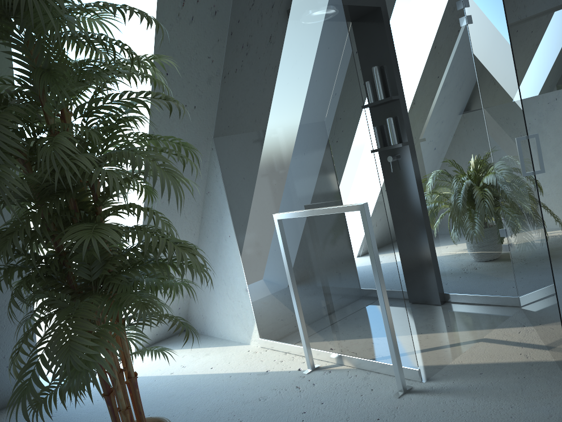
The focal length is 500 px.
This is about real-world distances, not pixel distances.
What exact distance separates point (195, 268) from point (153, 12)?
1.57 metres

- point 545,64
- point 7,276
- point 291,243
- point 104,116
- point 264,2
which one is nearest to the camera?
point 7,276

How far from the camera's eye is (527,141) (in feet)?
6.15

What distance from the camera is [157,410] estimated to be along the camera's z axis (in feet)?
8.59

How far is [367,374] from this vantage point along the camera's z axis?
98.0 inches

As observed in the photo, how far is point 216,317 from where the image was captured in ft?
11.8

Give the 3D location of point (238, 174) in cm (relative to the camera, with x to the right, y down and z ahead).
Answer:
(-26, -21, 300)

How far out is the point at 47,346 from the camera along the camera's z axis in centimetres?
135

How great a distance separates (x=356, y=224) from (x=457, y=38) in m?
1.31

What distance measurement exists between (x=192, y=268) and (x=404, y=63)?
2.16 m

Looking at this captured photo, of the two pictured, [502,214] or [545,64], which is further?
[545,64]

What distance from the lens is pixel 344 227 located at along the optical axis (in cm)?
243

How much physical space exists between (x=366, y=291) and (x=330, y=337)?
43cm

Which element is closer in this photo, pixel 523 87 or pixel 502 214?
pixel 502 214

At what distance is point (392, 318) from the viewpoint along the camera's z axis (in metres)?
2.33

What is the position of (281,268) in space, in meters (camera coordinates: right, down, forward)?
(0.00, 0.33, 2.88)

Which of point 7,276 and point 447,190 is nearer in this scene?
point 7,276

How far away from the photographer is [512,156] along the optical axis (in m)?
2.22

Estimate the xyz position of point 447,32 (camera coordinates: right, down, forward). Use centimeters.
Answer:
(96, -102, 288)

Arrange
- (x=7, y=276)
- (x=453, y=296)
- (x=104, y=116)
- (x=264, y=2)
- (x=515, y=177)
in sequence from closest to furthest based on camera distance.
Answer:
(x=7, y=276)
(x=104, y=116)
(x=515, y=177)
(x=264, y=2)
(x=453, y=296)

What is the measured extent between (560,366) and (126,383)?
1759 mm

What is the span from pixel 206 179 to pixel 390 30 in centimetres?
150

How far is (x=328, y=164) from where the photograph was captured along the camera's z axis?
7.95 feet
